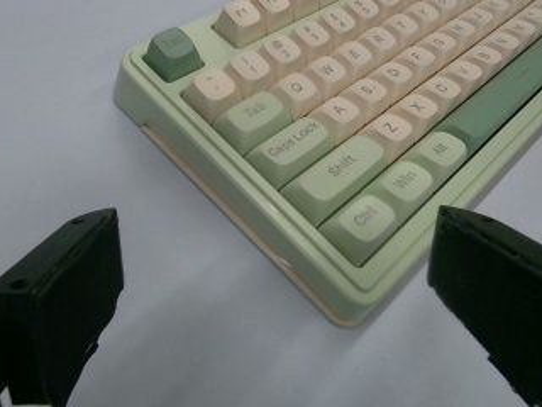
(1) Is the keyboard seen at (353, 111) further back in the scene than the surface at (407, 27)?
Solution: no
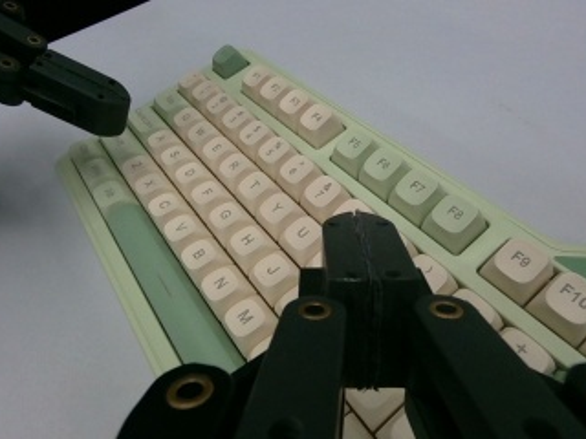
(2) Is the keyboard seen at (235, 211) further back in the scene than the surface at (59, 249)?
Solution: no
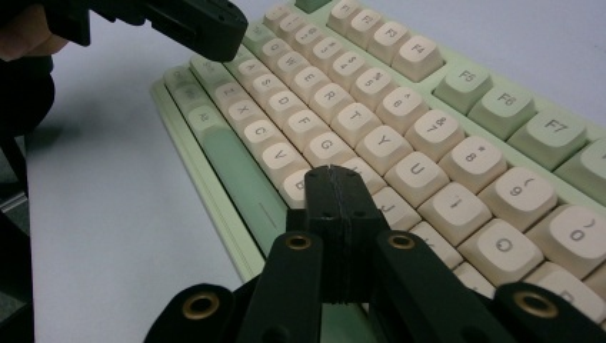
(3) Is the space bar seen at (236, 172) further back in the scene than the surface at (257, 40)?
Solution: no
